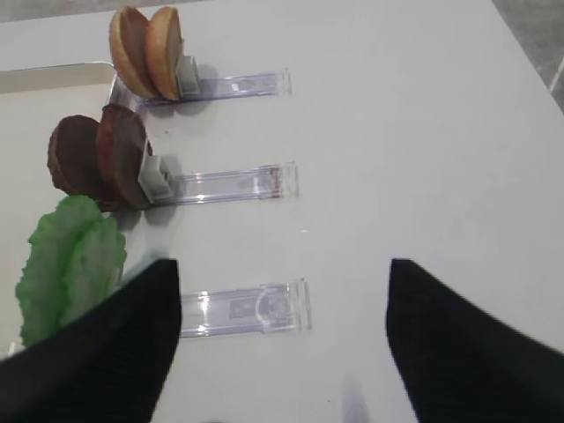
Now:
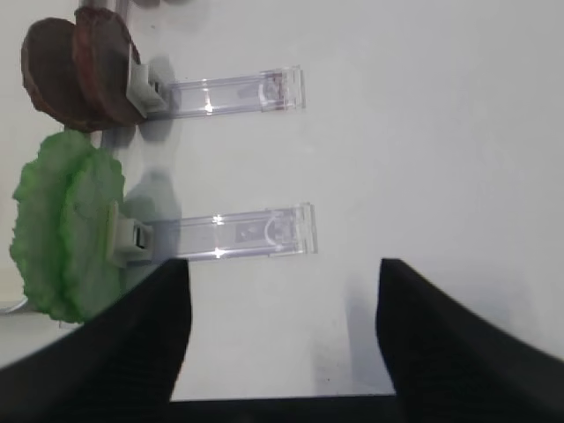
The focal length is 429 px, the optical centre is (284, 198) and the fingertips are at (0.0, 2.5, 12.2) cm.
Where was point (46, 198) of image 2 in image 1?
[57, 248]
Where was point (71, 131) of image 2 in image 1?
[87, 197]
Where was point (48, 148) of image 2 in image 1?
[65, 205]
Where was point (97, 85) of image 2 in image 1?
[114, 166]
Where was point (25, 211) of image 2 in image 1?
[36, 255]
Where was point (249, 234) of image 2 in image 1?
[244, 311]
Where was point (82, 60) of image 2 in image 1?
[104, 143]
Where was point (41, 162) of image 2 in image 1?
[58, 215]
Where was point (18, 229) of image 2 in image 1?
[28, 270]
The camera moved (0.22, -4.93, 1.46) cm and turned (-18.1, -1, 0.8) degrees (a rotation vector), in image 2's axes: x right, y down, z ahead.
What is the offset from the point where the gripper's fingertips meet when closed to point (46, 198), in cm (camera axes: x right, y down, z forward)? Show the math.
In image 1: (57, 248)
Lens distortion: small
Without the rotation = (57, 248) rotated by (18.1, 1, -0.8) degrees = (64, 114)
Shift in y = 114 - 198 = -84 px
Pixels from centre = 114 - 198 = -84 px
Depth = (focal length × move down - pixels from centre × move ahead) / shift = (429 × (-4.93) - (-84) × 1.46) / (-84) = (-2114.97 - (-122.64)) / (-84) = -1992.33 / (-84) = 23.7 cm
Right of the camera = (x - centre x) × depth / focal length = (46 - 284) × 23.7 / 429 = -13.1 cm
Down from the camera = (y - centre y) × depth / focal length = (198 - 198) × 23.7 / 429 = 0.0 cm
From the fingertips = (right, down, depth) - fingertips = (-13.1, 0.0, 23.7) - (0.0, 2.5, 12.2) = (-13.1, -2.5, 11.5) cm
If I closed now, would that point be between the fingertips? no
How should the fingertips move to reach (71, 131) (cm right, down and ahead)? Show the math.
In image 1: (87, 197)
Lens distortion: small
Without the rotation = (87, 197) rotated by (18.1, 1, -0.8) degrees = (85, 60)
Shift in y = 60 - 131 = -71 px
Pixels from centre = 60 - 198 = -138 px
Depth = (focal length × move down - pixels from centre × move ahead) / shift = (429 × (-4.93) - (-138) × 1.46) / (-71) = (-2114.97 - (-201.48)) / (-71) = -1913.49 / (-71) = 27.0 cm
Right of the camera ≈ -13.2 cm
Down from the camera ≈ -4.1 cm
From the fingertips = (right, down, depth) - fingertips = (-13.2, -4.1, 27.0) - (0.0, 2.5, 12.2) = (-13.2, -6.6, 14.8) cm
If I closed now, would that point be between the fingertips? no
